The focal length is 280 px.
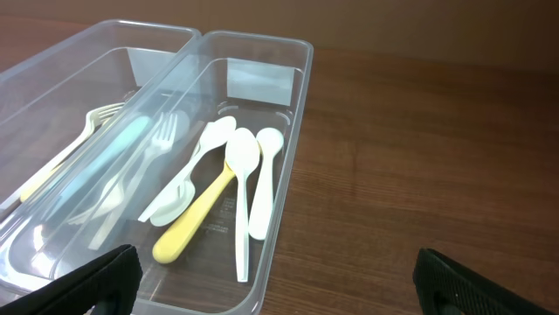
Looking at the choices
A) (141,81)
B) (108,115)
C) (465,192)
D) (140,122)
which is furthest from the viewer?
(141,81)

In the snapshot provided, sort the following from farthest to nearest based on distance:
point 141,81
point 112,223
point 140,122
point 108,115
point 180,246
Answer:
point 141,81 > point 108,115 > point 140,122 > point 112,223 > point 180,246

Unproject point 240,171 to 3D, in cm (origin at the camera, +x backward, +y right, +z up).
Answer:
(-29.3, -3.7, -1.6)

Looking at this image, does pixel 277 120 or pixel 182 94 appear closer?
pixel 182 94

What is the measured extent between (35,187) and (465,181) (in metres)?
0.455

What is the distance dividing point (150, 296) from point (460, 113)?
46.9cm

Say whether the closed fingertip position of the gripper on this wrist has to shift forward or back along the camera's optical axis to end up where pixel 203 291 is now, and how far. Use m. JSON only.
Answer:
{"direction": "forward", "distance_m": 0.126}

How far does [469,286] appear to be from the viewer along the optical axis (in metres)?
0.069

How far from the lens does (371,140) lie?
1.216 feet

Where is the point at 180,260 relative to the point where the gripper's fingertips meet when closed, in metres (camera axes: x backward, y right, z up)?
(-0.143, -0.081, -0.052)

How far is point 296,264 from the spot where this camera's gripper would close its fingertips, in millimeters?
160

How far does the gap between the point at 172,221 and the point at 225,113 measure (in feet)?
0.601

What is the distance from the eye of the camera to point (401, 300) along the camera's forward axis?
226mm

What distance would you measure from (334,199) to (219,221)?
0.119 metres

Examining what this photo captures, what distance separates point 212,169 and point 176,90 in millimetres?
99

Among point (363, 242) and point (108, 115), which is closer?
point (363, 242)

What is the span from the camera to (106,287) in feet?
0.253

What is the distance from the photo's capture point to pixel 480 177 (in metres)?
0.333

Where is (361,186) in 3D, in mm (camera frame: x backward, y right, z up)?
(-312, 93, -33)

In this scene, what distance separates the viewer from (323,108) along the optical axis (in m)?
0.417

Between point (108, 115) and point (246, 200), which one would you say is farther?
point (108, 115)

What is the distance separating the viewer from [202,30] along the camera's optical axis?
58.4cm

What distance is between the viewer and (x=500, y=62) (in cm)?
55.4

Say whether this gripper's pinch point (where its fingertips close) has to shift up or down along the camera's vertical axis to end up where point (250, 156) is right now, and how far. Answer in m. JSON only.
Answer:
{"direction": "up", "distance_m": 0.035}

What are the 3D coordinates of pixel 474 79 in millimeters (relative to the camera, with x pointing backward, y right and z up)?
(-517, 365, 142)

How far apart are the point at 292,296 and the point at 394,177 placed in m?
0.181

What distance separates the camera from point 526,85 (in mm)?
512
